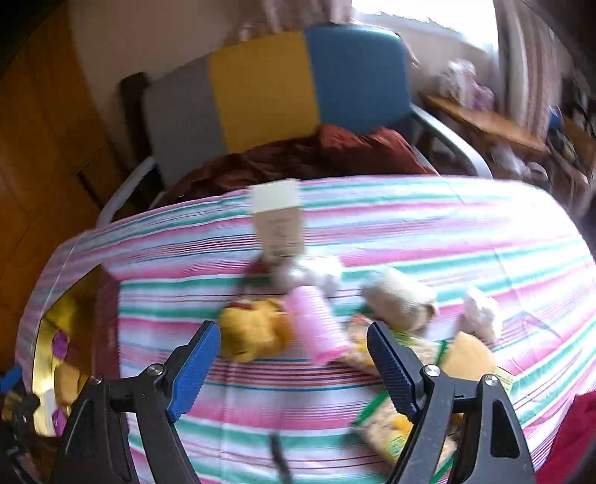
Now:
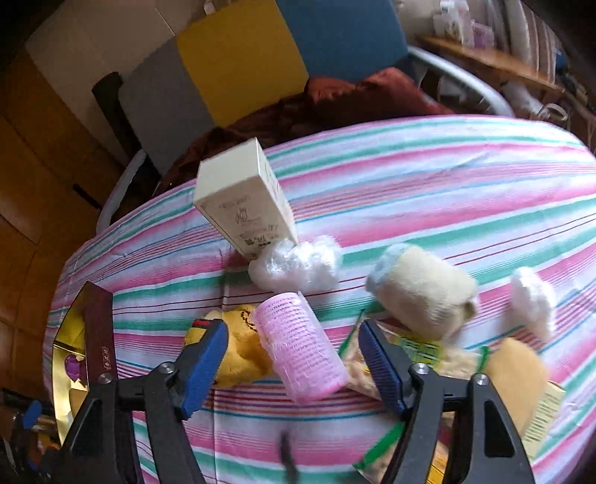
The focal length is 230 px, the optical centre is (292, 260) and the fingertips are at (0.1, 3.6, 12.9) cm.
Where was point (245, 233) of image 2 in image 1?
[274, 245]
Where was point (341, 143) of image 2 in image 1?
[346, 190]
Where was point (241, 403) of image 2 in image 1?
[253, 378]
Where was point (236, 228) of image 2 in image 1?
[270, 240]
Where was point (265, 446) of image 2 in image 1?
[271, 414]
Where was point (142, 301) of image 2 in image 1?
[156, 291]
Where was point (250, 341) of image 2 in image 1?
[276, 322]
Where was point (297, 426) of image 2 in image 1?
[300, 396]
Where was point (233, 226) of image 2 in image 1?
[269, 238]
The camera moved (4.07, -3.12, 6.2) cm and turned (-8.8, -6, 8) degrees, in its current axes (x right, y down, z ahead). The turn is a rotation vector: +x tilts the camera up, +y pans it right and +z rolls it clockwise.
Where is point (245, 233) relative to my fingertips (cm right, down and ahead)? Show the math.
In image 1: (274, 245)
Lens distortion: small
Without the rotation = (274, 245) rotated by (8.8, 6, -8) degrees = (294, 210)
Parallax in x = 294 - 245 = 49 px
Pixels from centre = 294 - 292 = 2 px
Depth = (focal length * move right - pixels from centre * move ahead) / parallax = (230 * 4.07 - 2 * 6.2) / 49 = (936.1 - 12.4) / 49 = 923.7 / 49 = 18.9 cm
Right of the camera = (x - centre x) * depth / focal length = (245 - 292) * 18.9 / 230 = -3.9 cm
Down from the camera = (y - centre y) * depth / focal length = (233 - 260) * 18.9 / 230 = -2.2 cm
Offset = (right, down, depth) - fingertips = (-3.9, -2.2, 18.9) - (0.1, 3.6, 12.9) = (-4.0, -5.8, 6.0) cm
If I closed now, would that point be between the fingertips? no
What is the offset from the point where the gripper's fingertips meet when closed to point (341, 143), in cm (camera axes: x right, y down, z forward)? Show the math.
In image 1: (346, 190)
Lens distortion: too large to triangulate
Depth ≈ 27.1 cm
Right of the camera ≈ 6.5 cm
Down from the camera ≈ -15.4 cm
Offset = (right, down, depth) - fingertips = (6.5, -15.4, 27.1) - (0.1, 3.6, 12.9) = (6.4, -19.0, 14.2) cm
If I closed now, would that point be between the fingertips? no
